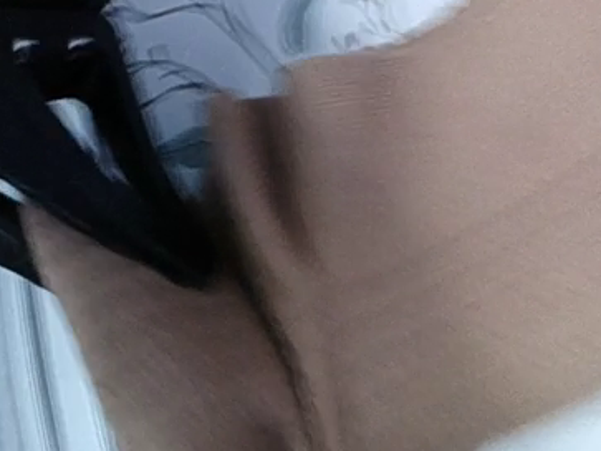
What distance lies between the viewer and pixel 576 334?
9.0 cm

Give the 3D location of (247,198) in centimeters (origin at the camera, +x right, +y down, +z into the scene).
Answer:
(-1.2, -0.6, 12.3)

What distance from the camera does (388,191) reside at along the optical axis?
0.374 ft

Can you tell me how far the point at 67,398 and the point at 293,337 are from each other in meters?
0.09

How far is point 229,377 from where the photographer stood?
4.07 inches

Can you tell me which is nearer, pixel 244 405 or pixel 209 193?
pixel 244 405

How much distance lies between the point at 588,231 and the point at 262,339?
67 mm

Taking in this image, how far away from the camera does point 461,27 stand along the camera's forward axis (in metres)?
0.12

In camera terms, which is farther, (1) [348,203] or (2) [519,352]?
(1) [348,203]

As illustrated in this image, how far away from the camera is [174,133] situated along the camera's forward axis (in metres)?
0.17

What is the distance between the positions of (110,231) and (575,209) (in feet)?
0.30

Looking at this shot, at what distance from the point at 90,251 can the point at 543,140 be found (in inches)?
3.67

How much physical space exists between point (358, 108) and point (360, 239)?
0.03 meters

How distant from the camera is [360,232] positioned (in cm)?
11.5

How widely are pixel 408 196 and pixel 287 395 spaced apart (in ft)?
0.15

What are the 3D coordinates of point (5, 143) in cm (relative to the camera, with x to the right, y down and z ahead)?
(-5.8, -1.7, 10.0)

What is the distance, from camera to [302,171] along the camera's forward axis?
0.12 m

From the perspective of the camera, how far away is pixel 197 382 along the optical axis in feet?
0.33

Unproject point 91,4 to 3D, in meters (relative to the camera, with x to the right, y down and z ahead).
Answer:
(-0.054, -0.059, 0.134)

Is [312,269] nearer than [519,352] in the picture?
No

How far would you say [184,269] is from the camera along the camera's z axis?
11.6cm
